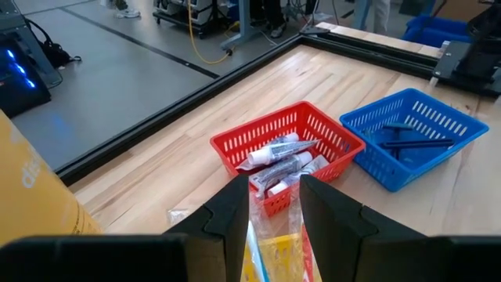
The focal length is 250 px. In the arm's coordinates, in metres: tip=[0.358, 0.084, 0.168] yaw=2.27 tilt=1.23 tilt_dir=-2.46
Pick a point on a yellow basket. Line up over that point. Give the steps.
Yellow basket: pixel (280, 247)
Spot straight below the gripper: below the image
Error right in the image ≈ 0.014 m
Error up in the image ≈ 0.031 m
Image right, in the arm's axes = (cos(yaw), sin(yaw)) = (cos(2.27), sin(2.27)) = (-0.644, 0.765)
Image up, in the arm's axes = (-sin(yaw), cos(yaw)) = (-0.765, -0.644)
Move = error right * image right + error up * image up = 0.014 * (-0.644, 0.765) + 0.031 * (-0.765, -0.644) = (-0.033, -0.009) m
Goal = tip + move = (0.358, 0.084) + (-0.033, -0.009) = (0.325, 0.075) m
Distance to move = sqrt((-0.033)^2 + (-0.009)^2) = 0.034 m
Lined up before the move (within 0.02 m)? 0.034 >= 0.02, so no
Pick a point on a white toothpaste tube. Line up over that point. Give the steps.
White toothpaste tube: pixel (275, 189)
Spot straight below the gripper: below the image
Error right in the image ≈ 0.019 m
Error up in the image ≈ 0.114 m
Image right, in the arm's axes = (cos(yaw), sin(yaw)) = (cos(2.27), sin(2.27)) = (-0.644, 0.765)
Image up, in the arm's axes = (-sin(yaw), cos(yaw)) = (-0.765, -0.644)
Move = error right * image right + error up * image up = 0.019 * (-0.644, 0.765) + 0.114 * (-0.765, -0.644) = (-0.099, -0.059) m
Goal = tip + move = (0.358, 0.084) + (-0.099, -0.059) = (0.259, 0.025) m
Distance to move = sqrt((-0.099)^2 + (-0.059)^2) = 0.115 m
Lined up before the move (within 0.02 m)? 0.115 >= 0.02, so no
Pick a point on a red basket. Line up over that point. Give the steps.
Red basket: pixel (300, 118)
Spot straight below the gripper: below the image
Error right in the image ≈ 0.060 m
Error up in the image ≈ 0.228 m
Image right, in the arm's axes = (cos(yaw), sin(yaw)) = (cos(2.27), sin(2.27)) = (-0.644, 0.765)
Image up, in the arm's axes = (-sin(yaw), cos(yaw)) = (-0.765, -0.644)
Move = error right * image right + error up * image up = 0.060 * (-0.644, 0.765) + 0.228 * (-0.765, -0.644) = (-0.213, -0.101) m
Goal = tip + move = (0.358, 0.084) + (-0.213, -0.101) = (0.145, -0.017) m
Distance to move = sqrt((-0.213)^2 + (-0.101)^2) = 0.236 m
Lined up before the move (within 0.02 m)? 0.236 >= 0.02, so no
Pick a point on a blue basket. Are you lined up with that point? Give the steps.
Blue basket: pixel (409, 108)
Spot straight below the gripper: below the image
Error right in the image ≈ 0.231 m
Error up in the image ≈ 0.256 m
Image right, in the arm's axes = (cos(yaw), sin(yaw)) = (cos(2.27), sin(2.27)) = (-0.644, 0.765)
Image up, in the arm's axes = (-sin(yaw), cos(yaw)) = (-0.765, -0.644)
Move = error right * image right + error up * image up = 0.231 * (-0.644, 0.765) + 0.256 * (-0.765, -0.644) = (-0.345, 0.012) m
Goal = tip + move = (0.358, 0.084) + (-0.345, 0.012) = (0.013, 0.096) m
Distance to move = sqrt((-0.345)^2 + 0.012^2) = 0.345 m
Lined up (within 0.02 m)? 0.345 >= 0.02, so no
